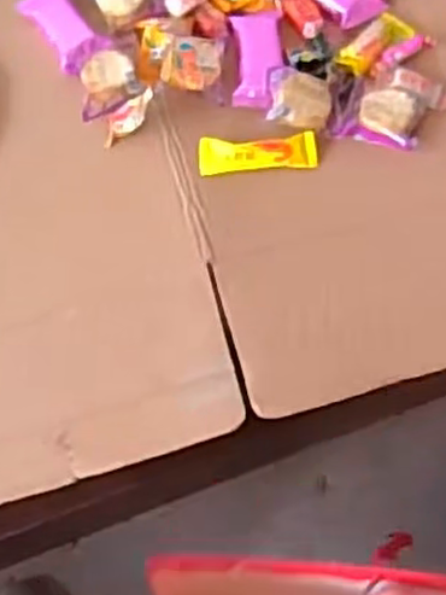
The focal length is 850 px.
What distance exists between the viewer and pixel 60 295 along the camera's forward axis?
0.590m

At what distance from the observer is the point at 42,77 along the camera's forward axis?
66.1 cm

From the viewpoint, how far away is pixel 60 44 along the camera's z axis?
0.663 metres

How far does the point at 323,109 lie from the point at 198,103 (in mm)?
94

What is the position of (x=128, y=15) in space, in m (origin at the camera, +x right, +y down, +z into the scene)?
(-0.074, -0.223, 0.660)

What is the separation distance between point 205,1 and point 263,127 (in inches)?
5.02

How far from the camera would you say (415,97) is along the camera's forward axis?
0.623 m

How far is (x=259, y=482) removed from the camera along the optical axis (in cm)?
100.9

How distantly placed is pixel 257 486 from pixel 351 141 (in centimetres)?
51.5

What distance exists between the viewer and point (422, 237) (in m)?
0.589

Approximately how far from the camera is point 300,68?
643 millimetres

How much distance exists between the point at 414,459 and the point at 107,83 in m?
0.558

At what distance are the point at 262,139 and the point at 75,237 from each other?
152 mm

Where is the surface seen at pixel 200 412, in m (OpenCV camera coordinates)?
(-0.014, 0.075, 0.565)

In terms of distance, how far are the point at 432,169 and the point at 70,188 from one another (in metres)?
0.264

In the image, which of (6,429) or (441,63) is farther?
(441,63)

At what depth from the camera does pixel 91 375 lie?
577 millimetres

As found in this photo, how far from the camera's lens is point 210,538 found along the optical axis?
101.1 centimetres

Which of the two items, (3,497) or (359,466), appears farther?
(359,466)

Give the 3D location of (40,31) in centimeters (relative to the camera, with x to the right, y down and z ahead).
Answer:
(-14.6, -21.3, 67.5)

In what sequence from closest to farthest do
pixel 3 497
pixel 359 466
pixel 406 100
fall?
pixel 3 497 < pixel 406 100 < pixel 359 466

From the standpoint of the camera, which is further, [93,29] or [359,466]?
[359,466]

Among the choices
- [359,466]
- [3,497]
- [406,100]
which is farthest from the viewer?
[359,466]
